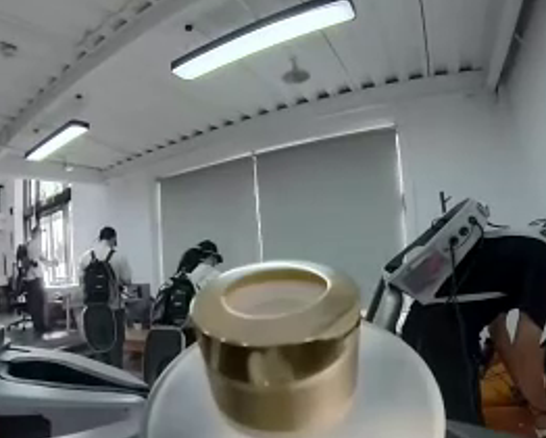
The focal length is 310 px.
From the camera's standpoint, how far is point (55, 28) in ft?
5.979

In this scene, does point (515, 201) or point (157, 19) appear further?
point (515, 201)

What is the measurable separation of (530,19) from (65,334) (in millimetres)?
6476

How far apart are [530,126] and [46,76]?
3867 millimetres

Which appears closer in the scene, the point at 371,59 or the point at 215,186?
the point at 371,59

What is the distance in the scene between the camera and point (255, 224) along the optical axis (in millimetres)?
3883

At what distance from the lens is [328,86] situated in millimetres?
3089

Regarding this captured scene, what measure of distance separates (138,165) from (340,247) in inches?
127.59

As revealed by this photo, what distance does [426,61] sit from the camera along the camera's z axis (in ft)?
8.356

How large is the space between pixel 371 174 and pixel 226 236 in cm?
198.4

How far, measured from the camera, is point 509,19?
5.233 feet

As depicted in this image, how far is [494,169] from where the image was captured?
2.506 m

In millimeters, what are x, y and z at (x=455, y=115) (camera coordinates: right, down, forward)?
(1759, -1068, 2763)

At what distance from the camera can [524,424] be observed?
2.823 feet

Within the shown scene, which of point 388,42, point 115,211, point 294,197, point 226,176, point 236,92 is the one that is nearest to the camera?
point 388,42

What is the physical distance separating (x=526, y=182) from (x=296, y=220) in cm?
236.7

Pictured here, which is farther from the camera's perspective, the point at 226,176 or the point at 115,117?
the point at 226,176

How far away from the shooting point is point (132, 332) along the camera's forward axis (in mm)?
3593

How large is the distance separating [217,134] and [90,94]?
1620 mm

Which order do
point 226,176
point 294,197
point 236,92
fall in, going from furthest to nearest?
point 226,176, point 294,197, point 236,92

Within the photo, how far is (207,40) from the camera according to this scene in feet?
7.398

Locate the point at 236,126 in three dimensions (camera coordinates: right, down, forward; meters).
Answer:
(-0.453, -1.141, 3.857)

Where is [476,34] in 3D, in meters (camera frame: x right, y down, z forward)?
(1.560, -1.537, 2.068)
